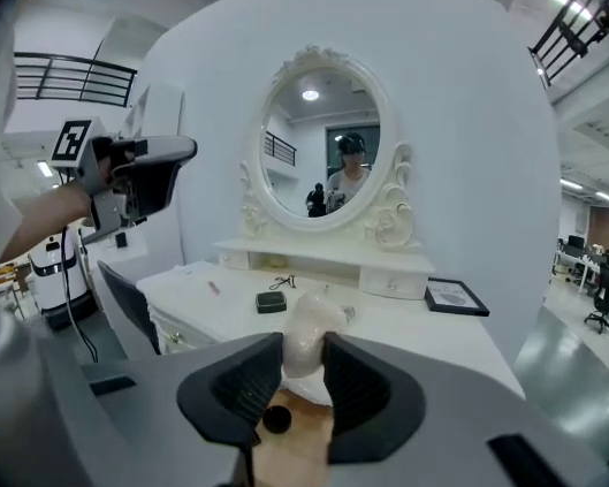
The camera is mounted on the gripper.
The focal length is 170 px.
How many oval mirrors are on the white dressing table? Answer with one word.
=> One
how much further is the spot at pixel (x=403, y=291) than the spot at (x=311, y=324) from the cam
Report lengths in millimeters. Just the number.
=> 277
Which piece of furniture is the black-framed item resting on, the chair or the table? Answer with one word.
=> Table
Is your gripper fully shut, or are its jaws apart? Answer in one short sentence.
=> The jaws are apart, with a pale, translucent object between them.
